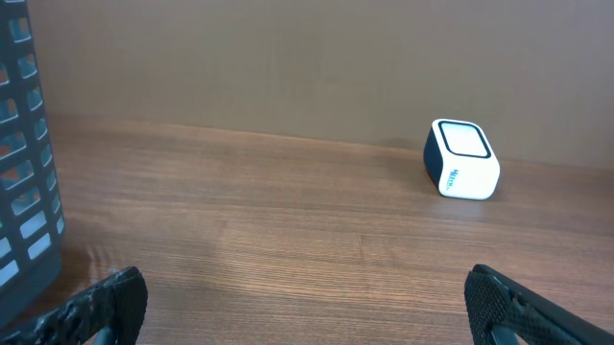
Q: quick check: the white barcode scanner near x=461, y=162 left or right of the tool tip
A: Right.
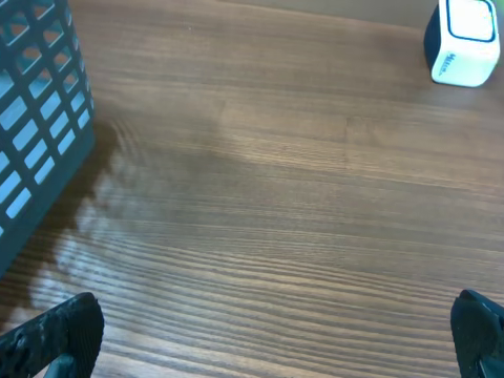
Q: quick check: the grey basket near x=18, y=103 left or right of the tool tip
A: Left.
